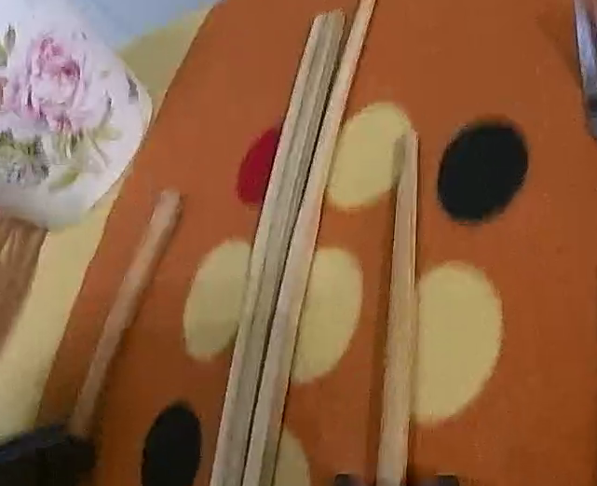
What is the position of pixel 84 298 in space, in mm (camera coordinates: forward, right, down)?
(238, -94, 21)

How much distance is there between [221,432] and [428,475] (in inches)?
2.47

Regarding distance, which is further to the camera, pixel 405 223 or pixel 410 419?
pixel 405 223

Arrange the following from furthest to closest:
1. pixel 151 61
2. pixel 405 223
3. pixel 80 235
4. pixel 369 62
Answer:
pixel 151 61, pixel 80 235, pixel 369 62, pixel 405 223

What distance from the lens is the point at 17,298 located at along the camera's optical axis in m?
0.279

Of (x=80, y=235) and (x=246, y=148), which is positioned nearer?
(x=246, y=148)

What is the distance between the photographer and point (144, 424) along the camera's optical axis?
0.598 feet

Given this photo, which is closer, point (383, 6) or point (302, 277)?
point (302, 277)

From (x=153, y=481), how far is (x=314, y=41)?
176mm

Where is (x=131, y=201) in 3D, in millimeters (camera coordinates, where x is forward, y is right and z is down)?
(252, -75, -21)

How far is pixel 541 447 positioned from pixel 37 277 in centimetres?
24.9

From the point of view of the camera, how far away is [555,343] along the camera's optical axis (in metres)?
0.123

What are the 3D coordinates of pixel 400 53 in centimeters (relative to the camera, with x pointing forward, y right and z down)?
(20.3, 3.6, -7.1)

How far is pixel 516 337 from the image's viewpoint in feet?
0.424

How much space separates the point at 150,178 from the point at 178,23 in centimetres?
12.9

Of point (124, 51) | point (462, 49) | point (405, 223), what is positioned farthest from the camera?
point (124, 51)

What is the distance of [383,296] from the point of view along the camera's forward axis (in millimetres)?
156

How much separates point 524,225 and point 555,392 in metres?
0.046

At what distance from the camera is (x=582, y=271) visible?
0.128m

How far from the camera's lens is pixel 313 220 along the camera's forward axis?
0.180 metres

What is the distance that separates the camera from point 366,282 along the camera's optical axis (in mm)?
161

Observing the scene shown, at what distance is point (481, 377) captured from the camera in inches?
5.09

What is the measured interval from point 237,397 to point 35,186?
0.504 ft
